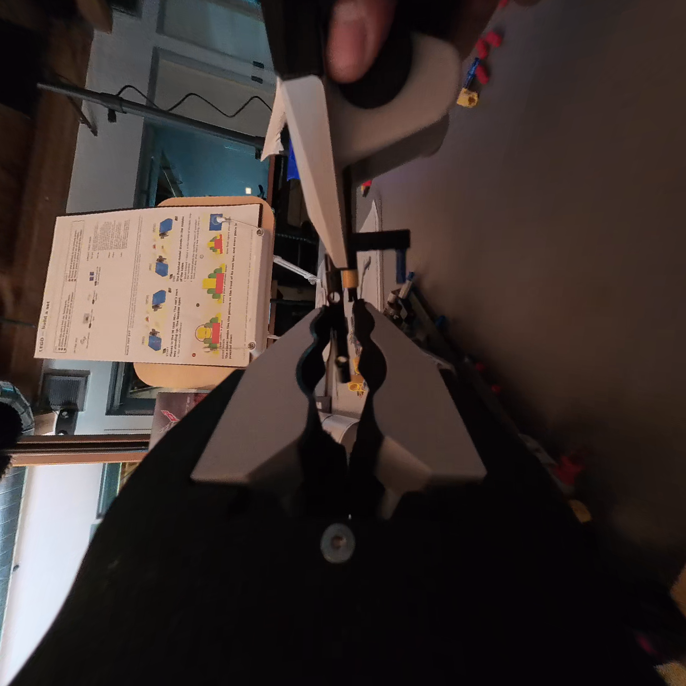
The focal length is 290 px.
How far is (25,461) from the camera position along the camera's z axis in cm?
170.5

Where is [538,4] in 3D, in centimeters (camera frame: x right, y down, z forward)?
(9.8, -17.1, 14.5)

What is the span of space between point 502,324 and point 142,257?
599 millimetres

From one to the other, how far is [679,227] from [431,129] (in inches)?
3.70

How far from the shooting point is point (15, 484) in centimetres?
239.9

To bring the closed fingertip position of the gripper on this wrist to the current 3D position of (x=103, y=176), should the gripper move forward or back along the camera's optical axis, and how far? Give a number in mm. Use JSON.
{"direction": "forward", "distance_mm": 3296}

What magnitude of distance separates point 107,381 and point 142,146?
2929 mm

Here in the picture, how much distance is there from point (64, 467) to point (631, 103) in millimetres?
4446

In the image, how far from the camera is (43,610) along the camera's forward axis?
9.313 ft

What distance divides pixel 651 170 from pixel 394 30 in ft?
0.317

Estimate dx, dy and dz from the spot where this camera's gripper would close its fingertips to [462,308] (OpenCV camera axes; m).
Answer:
(0.076, -0.008, 0.031)

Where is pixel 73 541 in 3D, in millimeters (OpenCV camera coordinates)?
(-2829, 2089, 3024)

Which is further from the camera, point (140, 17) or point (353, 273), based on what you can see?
point (140, 17)

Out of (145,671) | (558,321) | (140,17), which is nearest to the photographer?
(145,671)

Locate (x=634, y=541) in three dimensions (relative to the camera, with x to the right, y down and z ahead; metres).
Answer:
(0.095, 0.065, 0.094)

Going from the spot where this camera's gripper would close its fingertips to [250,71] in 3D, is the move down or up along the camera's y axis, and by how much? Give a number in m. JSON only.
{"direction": "up", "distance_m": 3.876}

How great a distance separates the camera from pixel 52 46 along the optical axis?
10.762ft

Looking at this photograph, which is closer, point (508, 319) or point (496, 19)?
point (508, 319)

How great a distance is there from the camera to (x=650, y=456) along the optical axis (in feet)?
0.301

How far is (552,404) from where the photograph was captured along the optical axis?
12.3 cm

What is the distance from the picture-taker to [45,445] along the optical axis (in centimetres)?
129.8

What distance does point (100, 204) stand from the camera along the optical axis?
11.242ft

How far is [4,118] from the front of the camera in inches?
112.67

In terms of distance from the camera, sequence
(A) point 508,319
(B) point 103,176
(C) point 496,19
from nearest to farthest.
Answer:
(A) point 508,319 < (C) point 496,19 < (B) point 103,176

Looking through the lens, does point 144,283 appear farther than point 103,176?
No

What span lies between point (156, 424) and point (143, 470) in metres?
0.422

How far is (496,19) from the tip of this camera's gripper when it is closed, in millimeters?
203
